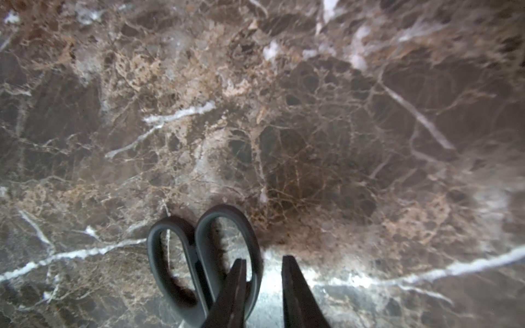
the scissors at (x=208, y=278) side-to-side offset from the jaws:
left 1.3 in
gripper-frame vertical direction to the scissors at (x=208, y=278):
down
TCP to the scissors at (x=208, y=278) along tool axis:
0.3 in
